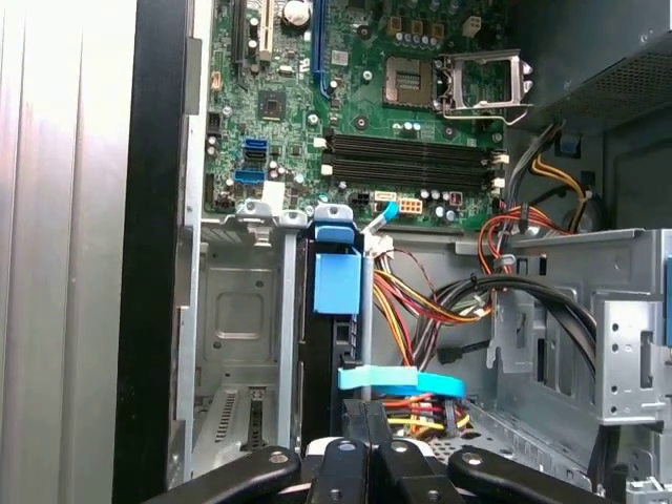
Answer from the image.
the spot at pixel 285,91 vs the spot at pixel 368,292 nearer camera	The spot at pixel 368,292.
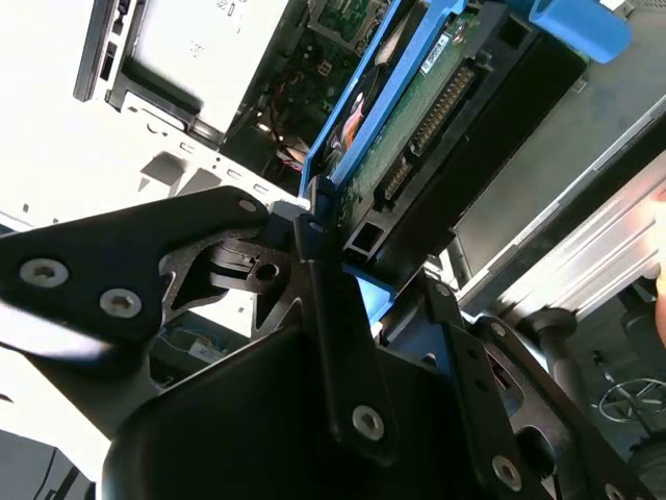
the spot at pixel 183,253 vs the spot at pixel 66,193 nearer camera	The spot at pixel 183,253.
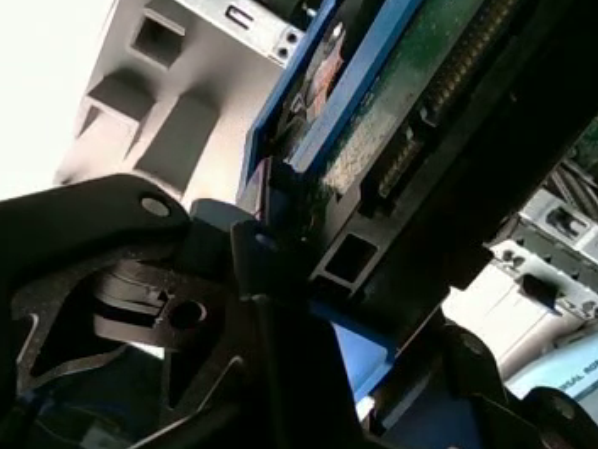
the spot at pixel 549,307 vs the spot at pixel 27,24 nearer camera	The spot at pixel 549,307.
